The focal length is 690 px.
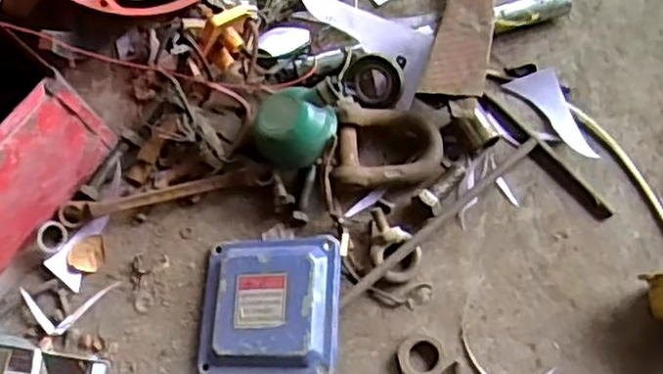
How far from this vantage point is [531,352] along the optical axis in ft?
1.77

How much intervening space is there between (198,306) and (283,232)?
91 mm

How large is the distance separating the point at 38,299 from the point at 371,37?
0.36 meters

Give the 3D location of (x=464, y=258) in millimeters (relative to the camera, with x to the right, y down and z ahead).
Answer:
(110, 59, 570)

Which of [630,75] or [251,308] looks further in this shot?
[630,75]

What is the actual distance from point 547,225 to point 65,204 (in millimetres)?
406

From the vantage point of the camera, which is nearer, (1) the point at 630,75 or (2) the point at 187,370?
(2) the point at 187,370

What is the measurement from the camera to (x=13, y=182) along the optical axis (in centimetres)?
52.5

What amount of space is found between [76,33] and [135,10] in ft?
0.21

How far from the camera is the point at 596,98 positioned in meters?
0.62

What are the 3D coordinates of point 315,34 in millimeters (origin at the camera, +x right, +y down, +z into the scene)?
(-15, -142, 646)

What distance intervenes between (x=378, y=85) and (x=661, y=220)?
10.34 inches

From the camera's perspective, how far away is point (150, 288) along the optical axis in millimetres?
573

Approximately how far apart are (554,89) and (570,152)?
59 millimetres

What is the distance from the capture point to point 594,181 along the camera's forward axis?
0.59 metres

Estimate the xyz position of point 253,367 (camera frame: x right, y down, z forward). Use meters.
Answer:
(-0.059, 0.136, 0.524)

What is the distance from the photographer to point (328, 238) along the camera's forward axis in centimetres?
55.8

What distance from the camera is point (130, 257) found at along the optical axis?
0.58 m

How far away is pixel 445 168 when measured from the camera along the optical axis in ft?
1.94

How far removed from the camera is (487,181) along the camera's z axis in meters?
0.59
